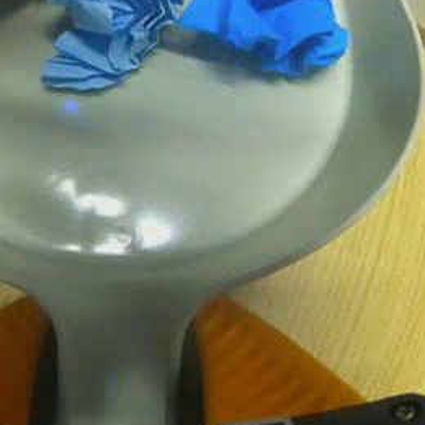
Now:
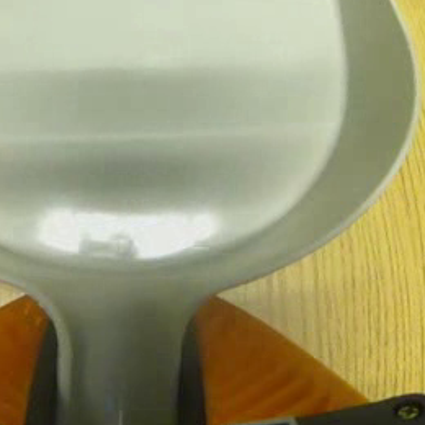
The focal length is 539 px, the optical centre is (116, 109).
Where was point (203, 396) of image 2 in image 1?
on the gripper
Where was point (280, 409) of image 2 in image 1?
on the gripper
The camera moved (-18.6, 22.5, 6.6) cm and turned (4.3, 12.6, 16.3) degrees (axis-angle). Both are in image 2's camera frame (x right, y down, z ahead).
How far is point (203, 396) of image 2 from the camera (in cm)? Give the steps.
Same point in image 1: it moves with the camera, so can't triangulate
Depth by eye ≈ 8.8 cm
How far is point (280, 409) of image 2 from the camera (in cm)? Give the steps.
Same point in image 1: it moves with the camera, so can't triangulate
Depth by eye ≈ 8.2 cm
